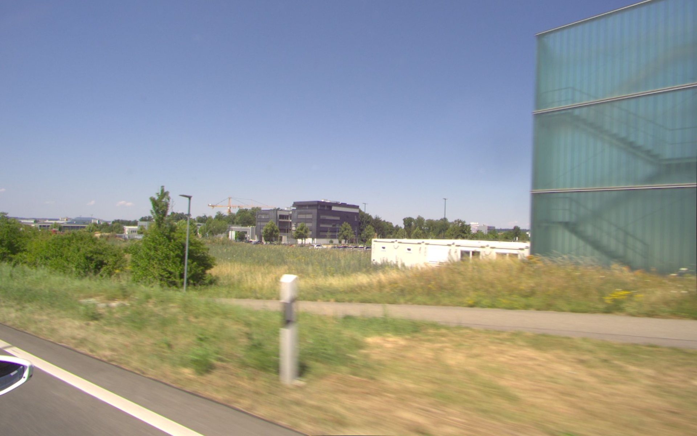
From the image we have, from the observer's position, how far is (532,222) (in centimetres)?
1598

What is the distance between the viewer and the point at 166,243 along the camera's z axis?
802 inches

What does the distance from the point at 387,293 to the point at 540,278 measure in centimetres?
561

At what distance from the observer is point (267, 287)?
1823cm

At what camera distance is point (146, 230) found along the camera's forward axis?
20878mm

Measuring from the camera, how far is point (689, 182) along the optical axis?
497 inches

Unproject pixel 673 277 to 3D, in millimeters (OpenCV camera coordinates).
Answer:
(9900, 1557, 10871)

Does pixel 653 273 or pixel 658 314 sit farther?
pixel 653 273

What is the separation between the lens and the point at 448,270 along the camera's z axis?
14950mm

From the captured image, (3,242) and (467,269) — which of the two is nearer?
(467,269)

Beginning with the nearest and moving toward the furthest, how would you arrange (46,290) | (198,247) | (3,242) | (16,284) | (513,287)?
(46,290) → (16,284) → (513,287) → (198,247) → (3,242)

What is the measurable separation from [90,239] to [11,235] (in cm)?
843

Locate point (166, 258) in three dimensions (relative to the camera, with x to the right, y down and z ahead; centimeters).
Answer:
(-1040, 186, 2029)

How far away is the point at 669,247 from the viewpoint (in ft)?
42.4

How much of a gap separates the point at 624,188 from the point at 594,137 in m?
2.27

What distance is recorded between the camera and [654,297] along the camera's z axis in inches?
406

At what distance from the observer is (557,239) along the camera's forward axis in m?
15.3

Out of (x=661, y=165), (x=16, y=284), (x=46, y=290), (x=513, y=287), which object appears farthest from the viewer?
(x=661, y=165)

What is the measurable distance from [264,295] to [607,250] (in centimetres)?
1446

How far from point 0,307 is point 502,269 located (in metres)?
15.6

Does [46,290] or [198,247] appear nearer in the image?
[46,290]

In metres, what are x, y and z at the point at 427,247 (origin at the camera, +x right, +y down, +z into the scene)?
(7.24, 2.02, 33.01)

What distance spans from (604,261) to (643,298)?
5236 millimetres
